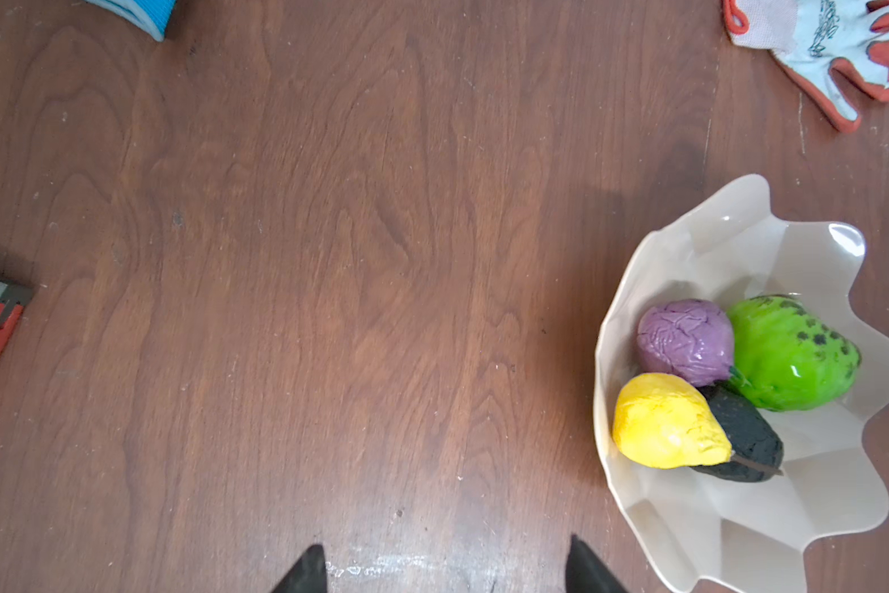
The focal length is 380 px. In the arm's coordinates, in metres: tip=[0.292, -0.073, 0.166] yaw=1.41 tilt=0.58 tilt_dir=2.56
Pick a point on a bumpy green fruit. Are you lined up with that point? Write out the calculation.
Bumpy green fruit: pixel (796, 363)
Where the gripper would land: (388, 435)
Error right in the picture ≈ 0.242 m
Error up in the picture ≈ 0.041 m
Picture right, in the arm's axes = (cos(yaw), sin(yaw)) = (cos(1.41), sin(1.41)) = (0.160, 0.987)
Picture up, in the arm's axes = (-sin(yaw), cos(yaw)) = (-0.987, 0.160)
Move = error right · picture right + error up · picture up = 0.242 · (0.160, 0.987) + 0.041 · (-0.987, 0.160) = (-0.002, 0.245) m
Goal = tip + move = (0.292, -0.073) + (-0.002, 0.245) = (0.290, 0.172) m
Distance to move = √((-0.002)² + 0.245²) = 0.245 m
Lined up (within 0.02 m)? 0.245 ≥ 0.02, so no
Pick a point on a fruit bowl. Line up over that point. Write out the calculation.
Fruit bowl: pixel (732, 533)
Where the gripper would land: (388, 435)
Error right in the picture ≈ 0.235 m
Error up in the picture ≈ -0.070 m
Picture right, in the arm's axes = (cos(yaw), sin(yaw)) = (cos(1.41), sin(1.41)) = (0.160, 0.987)
Picture up, in the arm's axes = (-sin(yaw), cos(yaw)) = (-0.987, 0.160)
Move = error right · picture right + error up · picture up = 0.235 · (0.160, 0.987) + (-0.070) · (-0.987, 0.160) = (0.107, 0.221) m
Goal = tip + move = (0.292, -0.073) + (0.107, 0.221) = (0.399, 0.148) m
Distance to move = √(0.107² + 0.221²) = 0.246 m
Already lined up (within 0.02 m)? 0.246 ≥ 0.02, so no
